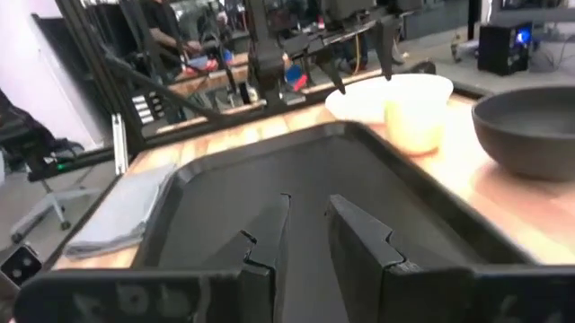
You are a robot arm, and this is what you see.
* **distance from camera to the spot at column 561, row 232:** 10.4 inches
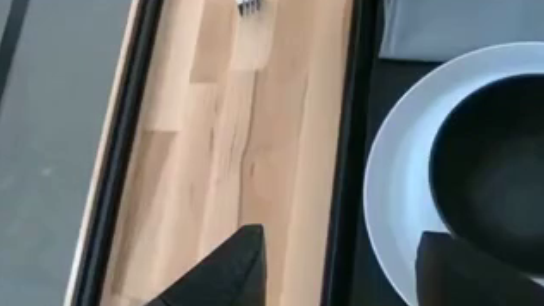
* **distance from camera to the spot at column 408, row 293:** 17.8 inches
